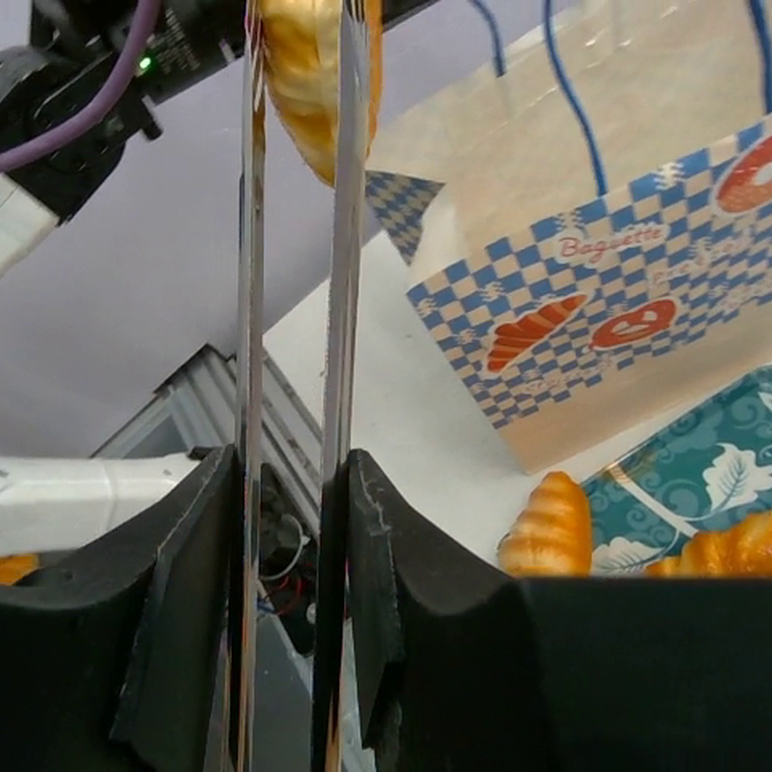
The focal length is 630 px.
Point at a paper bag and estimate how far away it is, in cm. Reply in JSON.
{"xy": [584, 312], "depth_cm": 38.6}
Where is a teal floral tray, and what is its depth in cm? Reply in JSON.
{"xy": [753, 449], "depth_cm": 45.9}
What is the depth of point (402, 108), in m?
0.731
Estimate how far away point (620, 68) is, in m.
0.435
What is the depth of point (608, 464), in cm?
49.8
